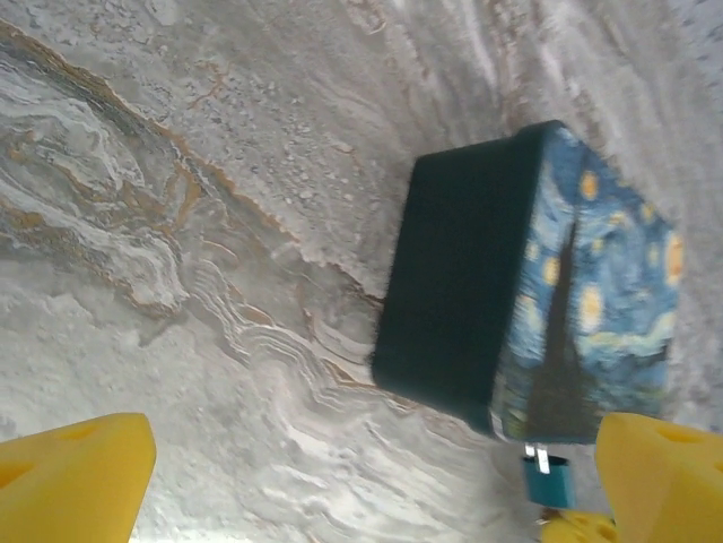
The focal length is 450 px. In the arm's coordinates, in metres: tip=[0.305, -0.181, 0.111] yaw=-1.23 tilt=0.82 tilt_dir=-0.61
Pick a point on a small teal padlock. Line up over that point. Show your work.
Small teal padlock: at (548, 474)
Spot straight below the gripper: (205, 364)
Offset right in the image ≈ 0.166 m
Offset up in the image ≈ -0.075 m
Image right, in the arm's axes = (cos(yaw), sin(yaw)) = (cos(-1.23), sin(-1.23)) = (0.334, -0.942)
Image up, in the arm's axes = (-sin(yaw), cos(yaw)) = (0.942, 0.334)
Move = offset right · image right + offset up · image up = 0.166 · (0.334, -0.942) + (-0.075) · (0.942, 0.334) = (-0.015, -0.181) m
Goal = tip + move = (0.305, -0.181) + (-0.015, -0.181) = (0.290, -0.362) m
Length of the move = √((-0.015)² + (-0.181)²) = 0.182 m
Lined up before the move (within 0.02 m)? 0.182 ≥ 0.02, so no
